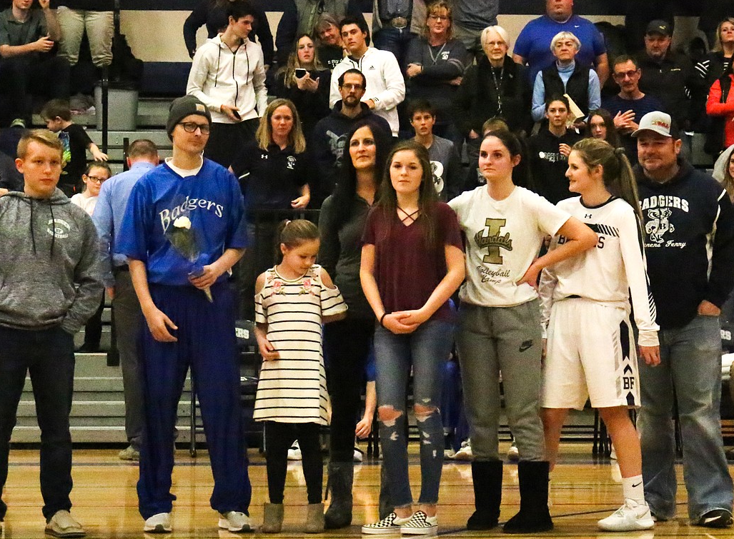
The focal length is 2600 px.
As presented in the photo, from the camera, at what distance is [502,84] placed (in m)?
21.8

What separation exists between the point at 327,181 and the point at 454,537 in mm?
8674

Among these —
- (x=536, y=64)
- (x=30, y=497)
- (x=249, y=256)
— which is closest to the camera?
(x=30, y=497)

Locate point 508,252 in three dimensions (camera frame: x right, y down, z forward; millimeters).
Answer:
(645, -78, 11864)

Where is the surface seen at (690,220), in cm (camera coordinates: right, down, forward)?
(154, -23, 1239)

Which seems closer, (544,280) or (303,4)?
(544,280)

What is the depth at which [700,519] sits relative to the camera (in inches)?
480

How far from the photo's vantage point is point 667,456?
1261 centimetres

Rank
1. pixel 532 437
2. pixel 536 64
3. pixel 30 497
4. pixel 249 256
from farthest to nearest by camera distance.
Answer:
pixel 536 64 > pixel 249 256 > pixel 30 497 > pixel 532 437

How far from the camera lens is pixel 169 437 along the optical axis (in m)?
11.8

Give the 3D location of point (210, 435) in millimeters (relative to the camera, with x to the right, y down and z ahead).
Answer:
(-715, 761, 11880)

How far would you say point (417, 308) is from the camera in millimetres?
11651

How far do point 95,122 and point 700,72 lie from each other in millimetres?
5788

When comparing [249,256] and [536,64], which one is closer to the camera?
[249,256]

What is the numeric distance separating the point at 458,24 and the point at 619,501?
11850 millimetres

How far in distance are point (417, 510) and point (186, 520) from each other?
1363 millimetres

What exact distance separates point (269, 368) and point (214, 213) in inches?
30.5

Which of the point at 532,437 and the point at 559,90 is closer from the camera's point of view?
the point at 532,437

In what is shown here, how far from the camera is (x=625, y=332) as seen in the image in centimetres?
1198

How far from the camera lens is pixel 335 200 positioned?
12342mm

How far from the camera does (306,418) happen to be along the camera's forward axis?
39.1 ft

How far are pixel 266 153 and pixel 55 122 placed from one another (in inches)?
83.3

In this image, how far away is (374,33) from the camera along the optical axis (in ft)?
79.2
